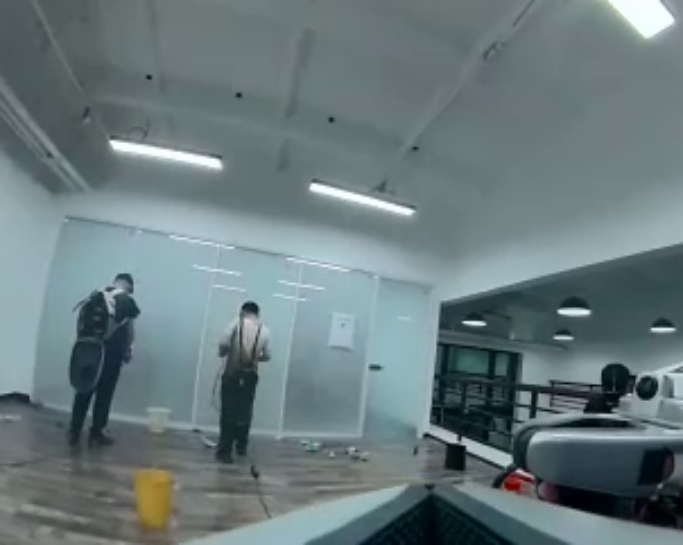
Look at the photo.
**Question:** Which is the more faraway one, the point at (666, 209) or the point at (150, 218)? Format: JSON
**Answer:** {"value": "point at (150, 218)"}

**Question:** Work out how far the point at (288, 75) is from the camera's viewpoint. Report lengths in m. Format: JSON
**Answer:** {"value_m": 3.41}

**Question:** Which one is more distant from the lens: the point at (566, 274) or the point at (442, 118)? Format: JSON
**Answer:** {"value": "point at (442, 118)"}

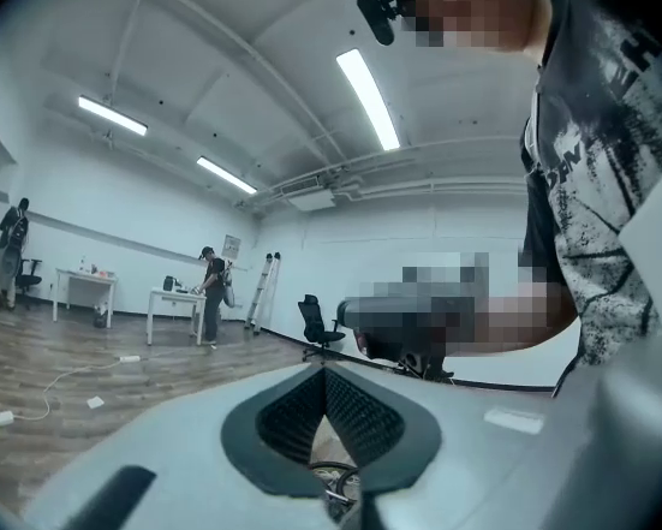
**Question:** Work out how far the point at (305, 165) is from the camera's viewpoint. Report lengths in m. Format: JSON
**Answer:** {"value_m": 3.38}

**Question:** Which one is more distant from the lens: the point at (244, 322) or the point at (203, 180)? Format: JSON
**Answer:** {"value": "point at (244, 322)"}

